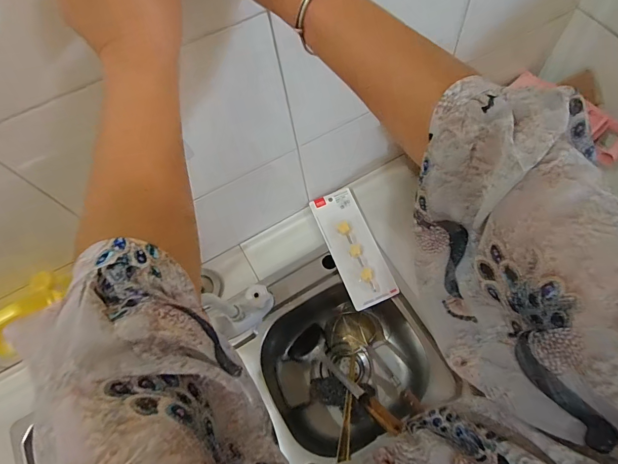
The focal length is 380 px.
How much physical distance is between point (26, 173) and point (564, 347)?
539 millimetres

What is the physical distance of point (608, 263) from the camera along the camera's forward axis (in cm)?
20.2

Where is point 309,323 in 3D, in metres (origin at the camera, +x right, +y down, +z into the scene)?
(0.002, 0.208, 0.859)

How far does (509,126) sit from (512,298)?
4.58 inches

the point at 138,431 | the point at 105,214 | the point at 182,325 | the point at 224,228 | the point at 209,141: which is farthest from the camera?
the point at 224,228

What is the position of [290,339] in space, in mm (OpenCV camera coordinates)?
(-40, 242, 850)

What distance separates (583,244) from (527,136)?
0.260ft

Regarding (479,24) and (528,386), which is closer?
(528,386)

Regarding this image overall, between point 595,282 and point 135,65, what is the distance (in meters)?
0.334

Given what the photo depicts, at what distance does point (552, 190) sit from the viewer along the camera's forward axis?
9.28 inches

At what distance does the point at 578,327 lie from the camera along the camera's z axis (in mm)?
206

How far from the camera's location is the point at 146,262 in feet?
0.788

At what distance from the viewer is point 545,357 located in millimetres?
222

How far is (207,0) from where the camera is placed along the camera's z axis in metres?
0.421

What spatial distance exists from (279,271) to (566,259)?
59.4 centimetres

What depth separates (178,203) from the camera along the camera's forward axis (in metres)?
0.284

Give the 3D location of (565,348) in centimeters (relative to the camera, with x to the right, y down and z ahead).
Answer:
(15.2, 6.9, 21.1)

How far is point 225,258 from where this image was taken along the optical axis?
31.48 inches

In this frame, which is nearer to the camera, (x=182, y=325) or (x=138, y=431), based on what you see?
(x=138, y=431)

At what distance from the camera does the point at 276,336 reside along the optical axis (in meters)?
0.846

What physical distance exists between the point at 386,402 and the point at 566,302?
0.667 meters

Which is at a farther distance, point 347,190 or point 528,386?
point 347,190

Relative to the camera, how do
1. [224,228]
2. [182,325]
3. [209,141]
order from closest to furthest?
[182,325]
[209,141]
[224,228]
